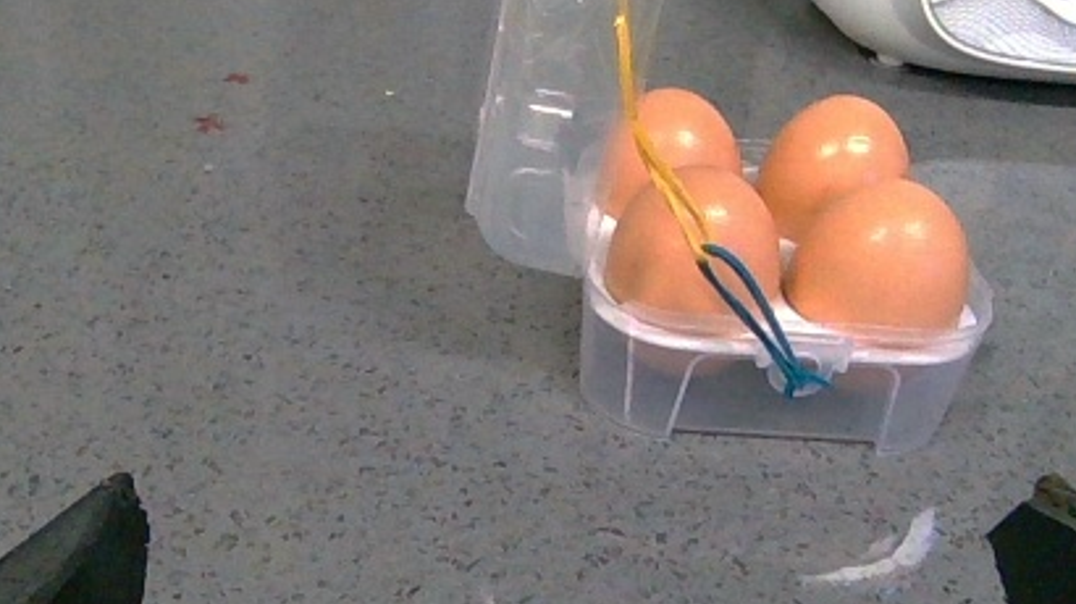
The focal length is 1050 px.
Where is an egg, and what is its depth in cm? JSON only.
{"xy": [880, 258], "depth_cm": 24.3}
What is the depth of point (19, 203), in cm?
34.8
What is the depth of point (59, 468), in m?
0.243
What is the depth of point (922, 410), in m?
0.256
